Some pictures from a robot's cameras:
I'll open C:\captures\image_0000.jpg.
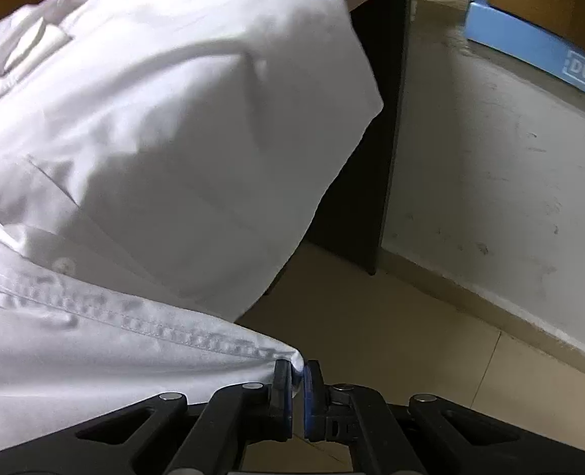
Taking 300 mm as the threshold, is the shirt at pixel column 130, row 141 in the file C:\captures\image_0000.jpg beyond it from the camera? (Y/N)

N.

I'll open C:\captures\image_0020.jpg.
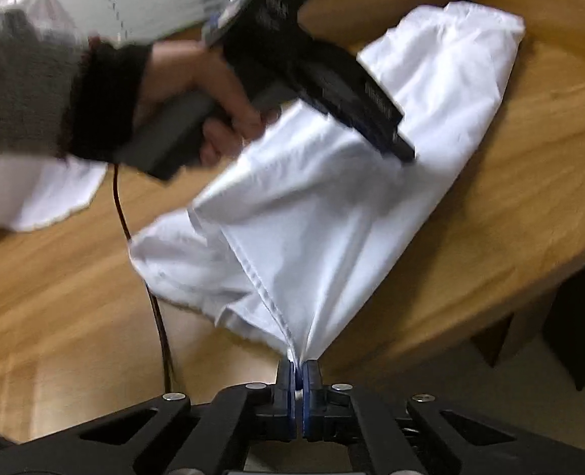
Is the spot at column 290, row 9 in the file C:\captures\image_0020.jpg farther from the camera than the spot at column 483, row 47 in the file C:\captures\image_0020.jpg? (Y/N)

N.

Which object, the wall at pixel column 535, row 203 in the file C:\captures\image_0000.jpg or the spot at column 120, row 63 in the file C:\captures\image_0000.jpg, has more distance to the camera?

wall at pixel column 535, row 203 in the file C:\captures\image_0000.jpg

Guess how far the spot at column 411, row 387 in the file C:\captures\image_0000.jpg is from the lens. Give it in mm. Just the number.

732

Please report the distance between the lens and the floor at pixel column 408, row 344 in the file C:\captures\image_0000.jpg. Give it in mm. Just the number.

789

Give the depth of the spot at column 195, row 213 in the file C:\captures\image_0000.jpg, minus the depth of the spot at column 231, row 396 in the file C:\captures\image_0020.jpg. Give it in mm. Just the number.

108

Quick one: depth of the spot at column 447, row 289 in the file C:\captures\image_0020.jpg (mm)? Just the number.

217

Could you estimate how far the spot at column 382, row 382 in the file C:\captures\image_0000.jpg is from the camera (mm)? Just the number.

747

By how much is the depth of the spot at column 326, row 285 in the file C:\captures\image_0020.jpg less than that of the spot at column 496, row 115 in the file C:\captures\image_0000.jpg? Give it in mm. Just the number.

283

